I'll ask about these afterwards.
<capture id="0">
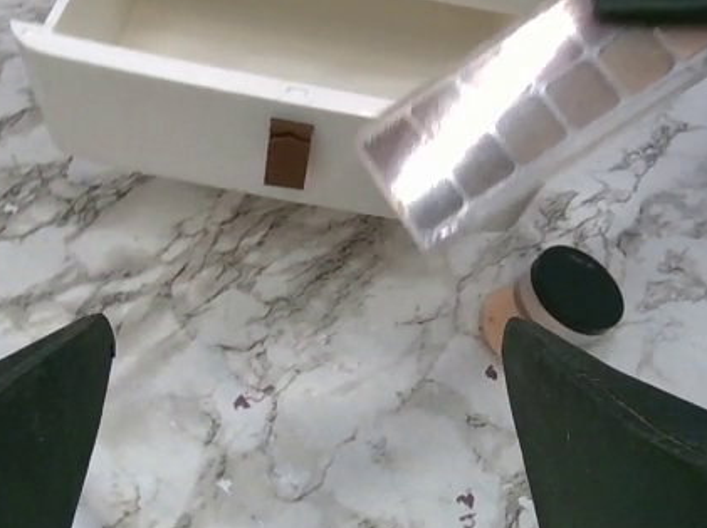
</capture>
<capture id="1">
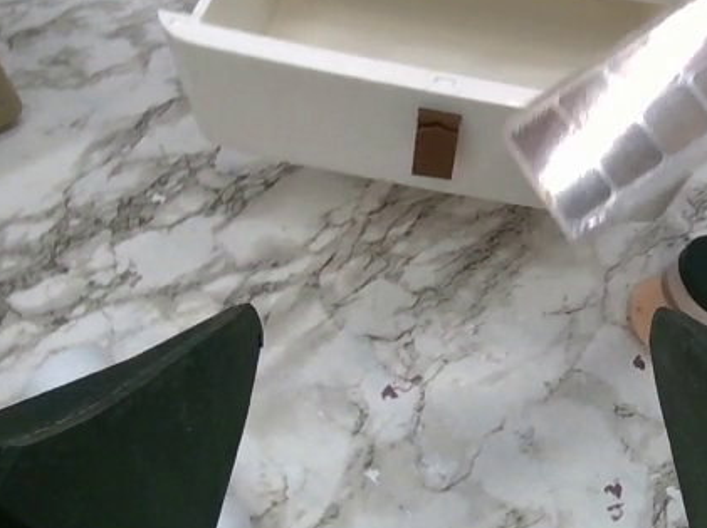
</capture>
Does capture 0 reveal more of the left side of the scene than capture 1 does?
no
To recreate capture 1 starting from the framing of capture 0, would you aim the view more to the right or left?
left
